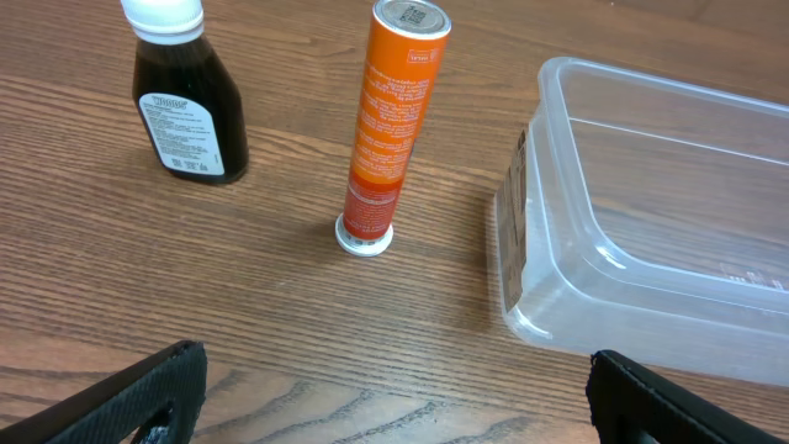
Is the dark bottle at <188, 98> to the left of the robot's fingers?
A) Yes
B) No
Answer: A
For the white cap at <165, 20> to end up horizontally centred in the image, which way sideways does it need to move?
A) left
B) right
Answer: B
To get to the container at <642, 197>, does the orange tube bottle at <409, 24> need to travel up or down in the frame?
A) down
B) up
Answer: A
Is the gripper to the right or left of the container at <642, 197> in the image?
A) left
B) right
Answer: A
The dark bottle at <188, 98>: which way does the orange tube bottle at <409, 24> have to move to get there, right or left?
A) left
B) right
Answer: A
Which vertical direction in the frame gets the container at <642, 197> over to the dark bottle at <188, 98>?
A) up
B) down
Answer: A
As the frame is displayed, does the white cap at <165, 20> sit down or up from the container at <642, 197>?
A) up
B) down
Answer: A
